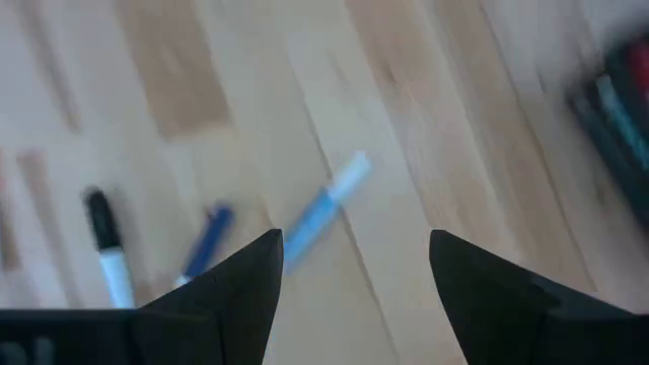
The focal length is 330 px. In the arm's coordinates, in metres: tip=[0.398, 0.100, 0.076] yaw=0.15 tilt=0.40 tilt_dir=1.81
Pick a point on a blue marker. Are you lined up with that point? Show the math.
Blue marker: at (325, 207)
Spot straight below the gripper: (348, 220)
Gap right in the picture ≈ -0.013 m
Gap up in the picture ≈ 0.008 m
Picture right, in the arm's axes = (cos(yaw), sin(yaw)) = (cos(0.15), sin(0.15)) = (0.989, 0.149)
Picture up, in the arm's axes = (-sin(yaw), cos(yaw)) = (-0.149, 0.989)
Move = gap right × picture right + gap up × picture up = -0.013 × (0.989, 0.149) + 0.008 × (-0.149, 0.989) = (-0.014, 0.006) m
Target = tip + move = (0.398, 0.100) + (-0.014, 0.006) = (0.384, 0.106) m
Distance to move = √((-0.014)² + 0.006²) = 0.015 m
Lined up (within 0.02 m)? 0.015 < 0.02, so yes
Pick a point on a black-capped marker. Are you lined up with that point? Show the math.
Black-capped marker: at (101, 243)
Spot straight below the gripper: (348, 220)
Gap right in the picture ≈ -0.142 m
Gap up in the picture ≈ -0.014 m
Picture right, in the arm's axes = (cos(yaw), sin(yaw)) = (cos(0.15), sin(0.15)) = (0.989, 0.149)
Picture up, in the arm's axes = (-sin(yaw), cos(yaw)) = (-0.149, 0.989)
Move = gap right × picture right + gap up × picture up = -0.142 × (0.989, 0.149) + (-0.014) × (-0.149, 0.989) = (-0.138, -0.035) m
Target = tip + move = (0.398, 0.100) + (-0.138, -0.035) = (0.260, 0.065) m
Distance to move = √((-0.138)² + (-0.035)²) = 0.142 m
Lined up (within 0.02 m)? 0.142 ≥ 0.02, so no
